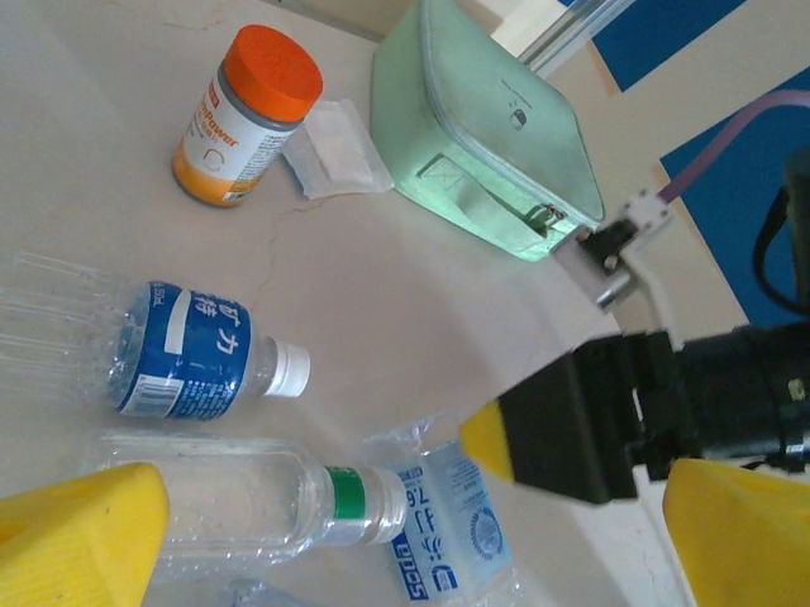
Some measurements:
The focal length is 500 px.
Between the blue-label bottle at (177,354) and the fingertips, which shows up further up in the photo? The blue-label bottle at (177,354)
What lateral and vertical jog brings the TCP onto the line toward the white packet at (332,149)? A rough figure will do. Left by 67 millimetres, up by 6 millimetres
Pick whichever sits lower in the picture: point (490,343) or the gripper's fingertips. The gripper's fingertips
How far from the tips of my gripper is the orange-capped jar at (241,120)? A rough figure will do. Approximately 240 millimetres
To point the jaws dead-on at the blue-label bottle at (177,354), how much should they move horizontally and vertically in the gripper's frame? Left by 101 millimetres, down by 41 millimetres
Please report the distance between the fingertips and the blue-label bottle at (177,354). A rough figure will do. Approximately 157 millimetres
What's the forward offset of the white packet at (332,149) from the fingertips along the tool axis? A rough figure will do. Approximately 371 millimetres
